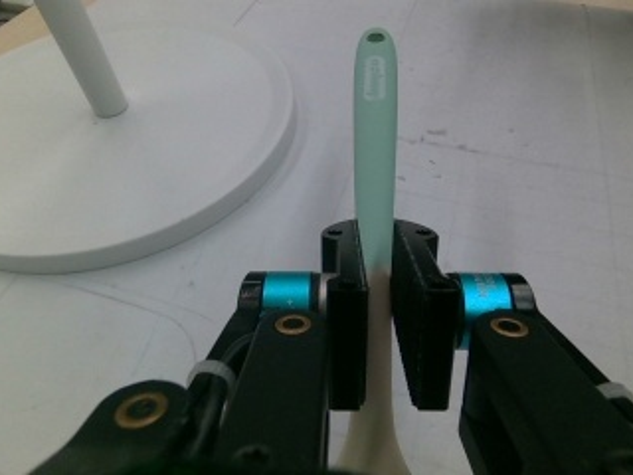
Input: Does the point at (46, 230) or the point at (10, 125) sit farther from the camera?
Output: That would be the point at (10, 125).
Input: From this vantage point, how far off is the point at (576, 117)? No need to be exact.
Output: Roughly 24 cm from the viewpoint.
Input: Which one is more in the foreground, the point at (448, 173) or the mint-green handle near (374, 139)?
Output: Should be the mint-green handle near (374, 139).
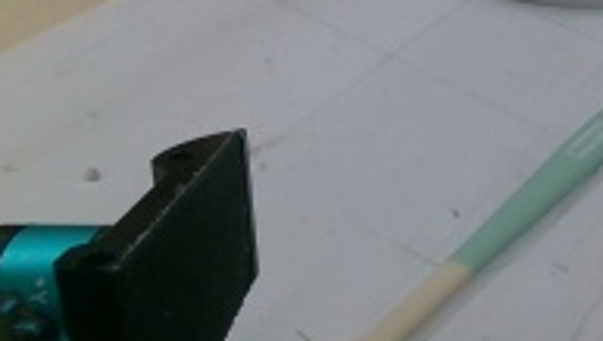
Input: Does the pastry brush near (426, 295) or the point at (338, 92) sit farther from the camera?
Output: That would be the point at (338, 92).
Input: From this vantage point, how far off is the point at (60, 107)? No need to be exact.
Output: Roughly 27 cm from the viewpoint.
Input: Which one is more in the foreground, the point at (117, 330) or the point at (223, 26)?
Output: Should be the point at (117, 330).
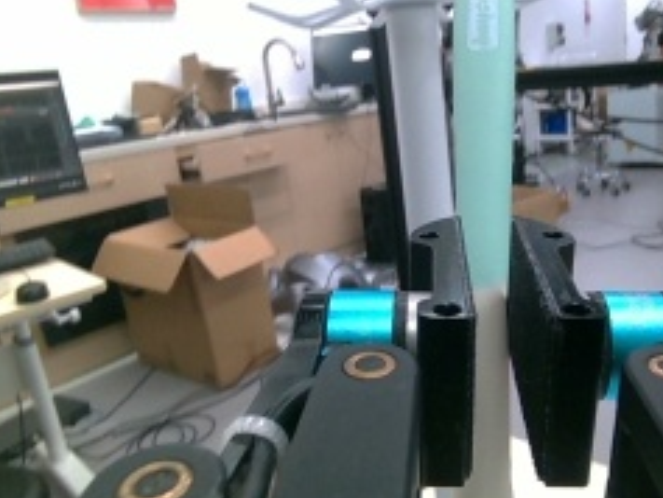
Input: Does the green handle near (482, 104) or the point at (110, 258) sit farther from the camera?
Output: That would be the point at (110, 258).
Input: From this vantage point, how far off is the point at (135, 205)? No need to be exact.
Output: Roughly 272 cm from the viewpoint.
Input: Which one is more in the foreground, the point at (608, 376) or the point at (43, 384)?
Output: Should be the point at (608, 376).
